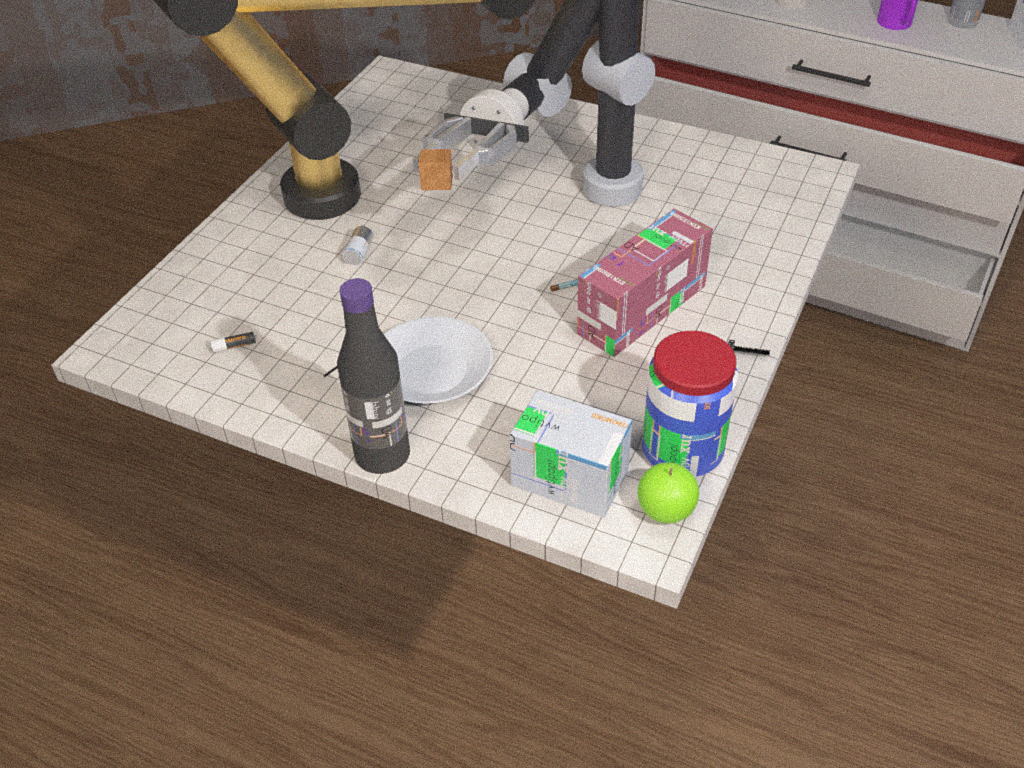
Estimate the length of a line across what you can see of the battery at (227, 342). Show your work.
Physical size ≈ 5.0 cm
Endpoints: (212, 346), (255, 336)
Apparent size = √((255 − 212)² + (346 − 336)²) = 44 px
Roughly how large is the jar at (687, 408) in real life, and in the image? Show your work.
Physical size ≈ 13.6 cm
Endpoints: (678, 463), (700, 331)
Apparent size = √((700 − 678)² + (463 − 331)²) = 134 px
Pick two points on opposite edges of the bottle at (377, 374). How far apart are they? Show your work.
Physical size ≈ 5.8 cm
Endpoints: (340, 380), (399, 371)
Apparent size = √((399 − 340)² + (380 − 371)²) = 60 px
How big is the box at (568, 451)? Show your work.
Physical size ≈ 13.0 cm
Endpoints: (510, 433), (627, 471)
Apparent size = √((627 − 510)² + (471 − 433)²) = 123 px
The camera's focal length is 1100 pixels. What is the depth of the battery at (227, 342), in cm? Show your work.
Distance = focal length × physical size ÷ apparent size = 1100 × 5.0 ÷ 44 = 125.0 cm
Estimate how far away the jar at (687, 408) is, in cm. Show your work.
Distance = focal length × physical size ÷ apparent size = 1100 × 13.6 ÷ 134 = 111.6 cm
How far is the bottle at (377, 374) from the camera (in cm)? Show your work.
Distance = focal length × physical size ÷ apparent size = 1100 × 5.8 ÷ 60 = 106.3 cm
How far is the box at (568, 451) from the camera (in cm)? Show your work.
Distance = focal length × physical size ÷ apparent size = 1100 × 13.0 ÷ 123 = 116.3 cm
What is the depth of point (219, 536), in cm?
227.2
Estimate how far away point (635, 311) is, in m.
1.253
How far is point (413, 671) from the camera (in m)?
2.046
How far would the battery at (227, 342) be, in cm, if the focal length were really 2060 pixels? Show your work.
Distance = focal length × physical size ÷ apparent size = 2060 × 5.0 ÷ 44 = 234.1 cm
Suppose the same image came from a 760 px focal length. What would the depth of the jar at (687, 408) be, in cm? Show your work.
Distance = focal length × physical size ÷ apparent size = 760 × 13.6 ÷ 134 = 77.1 cm
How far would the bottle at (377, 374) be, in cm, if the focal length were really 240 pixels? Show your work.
Distance = focal length × physical size ÷ apparent size = 240 × 5.8 ÷ 60 = 23.2 cm
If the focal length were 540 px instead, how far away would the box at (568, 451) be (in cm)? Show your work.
Distance = focal length × physical size ÷ apparent size = 540 × 13.0 ÷ 123 = 57.1 cm
